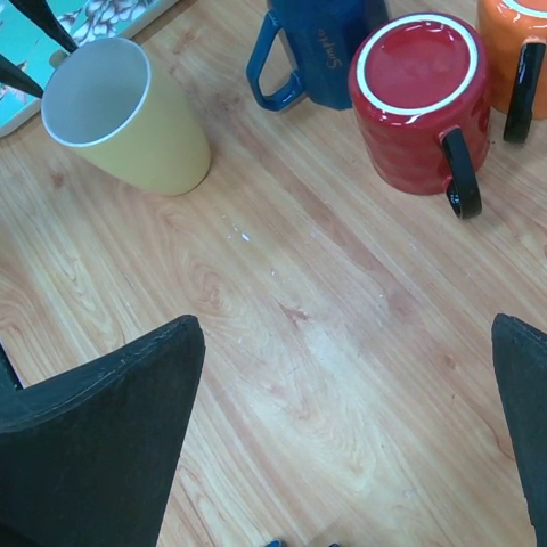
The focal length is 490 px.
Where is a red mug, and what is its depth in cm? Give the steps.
Pixel: (418, 74)
Edges: (357, 115), (489, 115)
Size in pixels = 489 - 357 = 132 px
True size ≈ 7.9 cm
Distance from the camera = focal length × true size / size in pixels = 490 × 7.9 / 132 = 29.3 cm
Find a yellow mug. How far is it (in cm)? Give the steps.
Pixel: (143, 156)
Edges: (102, 169), (162, 71)
Size in pixels = √((162 - 102)² + (169 - 71)²) = 115 px
True size ≈ 7.6 cm
Distance from the camera = focal length × true size / size in pixels = 490 × 7.6 / 115 = 32.4 cm
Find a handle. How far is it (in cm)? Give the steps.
Pixel: (532, 50)
Edges: (514, 143), (535, 41)
Size in pixels = √((535 - 514)² + (143 - 41)²) = 104 px
True size ≈ 6.1 cm
Distance from the camera = focal length × true size / size in pixels = 490 × 6.1 / 104 = 28.7 cm
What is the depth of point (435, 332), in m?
0.321
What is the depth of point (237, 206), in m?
0.383
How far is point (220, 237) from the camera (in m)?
0.378
